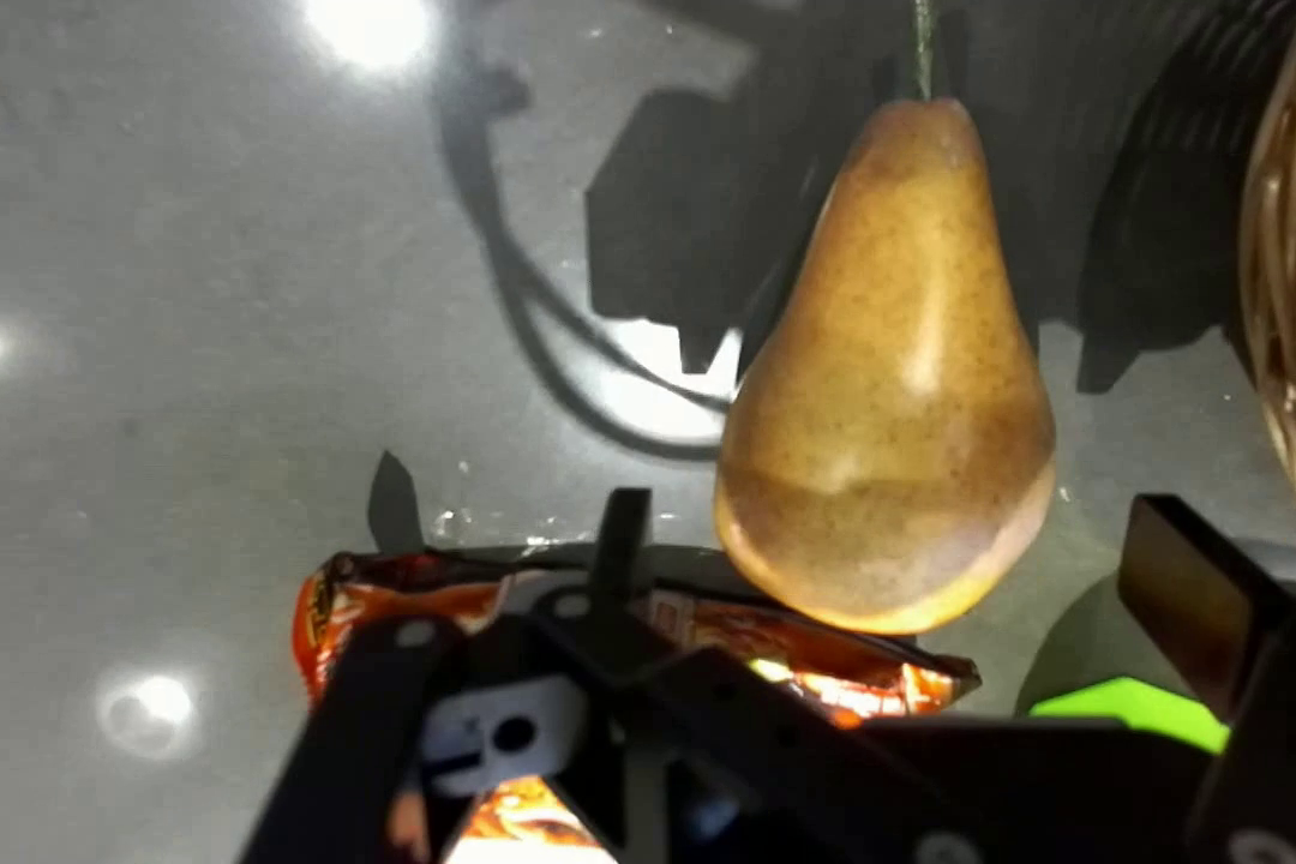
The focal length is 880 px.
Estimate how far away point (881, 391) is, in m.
0.158
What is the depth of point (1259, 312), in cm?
15.2
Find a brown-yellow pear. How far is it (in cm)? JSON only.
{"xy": [892, 360], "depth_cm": 15.8}
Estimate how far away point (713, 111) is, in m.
0.196
